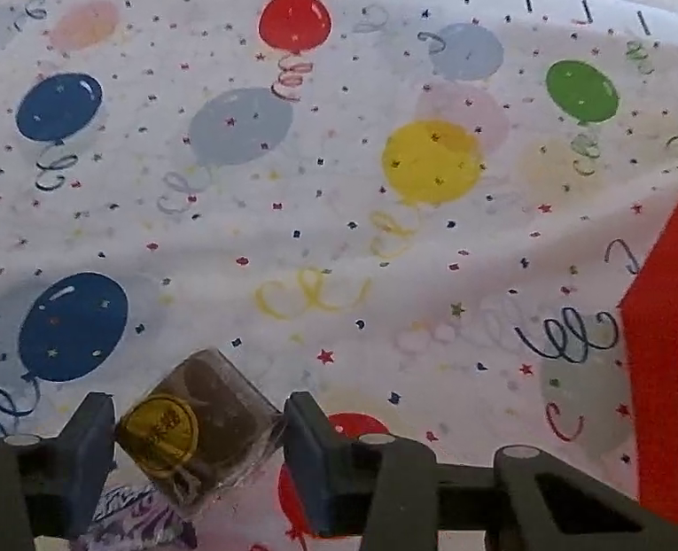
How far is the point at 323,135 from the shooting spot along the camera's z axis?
28.2cm

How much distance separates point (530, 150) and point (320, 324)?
0.422ft

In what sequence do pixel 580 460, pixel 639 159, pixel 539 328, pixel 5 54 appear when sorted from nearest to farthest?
pixel 580 460, pixel 539 328, pixel 639 159, pixel 5 54

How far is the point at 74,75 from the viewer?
12.01 inches

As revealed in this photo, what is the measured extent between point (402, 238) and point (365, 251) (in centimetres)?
1.5

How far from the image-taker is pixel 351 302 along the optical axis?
0.231 meters

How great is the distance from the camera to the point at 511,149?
0.920ft

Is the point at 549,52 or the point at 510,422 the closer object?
the point at 510,422

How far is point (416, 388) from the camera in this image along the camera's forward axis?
0.213m

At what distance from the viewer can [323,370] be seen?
216 mm

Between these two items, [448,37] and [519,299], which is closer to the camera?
[519,299]

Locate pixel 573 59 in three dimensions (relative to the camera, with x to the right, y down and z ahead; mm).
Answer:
(128, -110, 323)

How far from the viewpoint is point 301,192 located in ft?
0.858

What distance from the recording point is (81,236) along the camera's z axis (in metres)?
0.244

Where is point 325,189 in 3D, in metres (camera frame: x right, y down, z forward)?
(-0.005, -0.034, 0.263)

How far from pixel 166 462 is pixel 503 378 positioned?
0.125 metres

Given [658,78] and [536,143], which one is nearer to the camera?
[536,143]

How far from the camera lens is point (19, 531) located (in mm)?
64

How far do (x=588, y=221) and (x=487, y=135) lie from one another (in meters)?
0.061

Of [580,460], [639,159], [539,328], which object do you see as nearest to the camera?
[580,460]

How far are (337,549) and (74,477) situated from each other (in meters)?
0.113

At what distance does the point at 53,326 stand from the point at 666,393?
0.681 feet

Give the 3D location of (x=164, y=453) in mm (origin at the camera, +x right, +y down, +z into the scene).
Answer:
(-35, 37, 129)
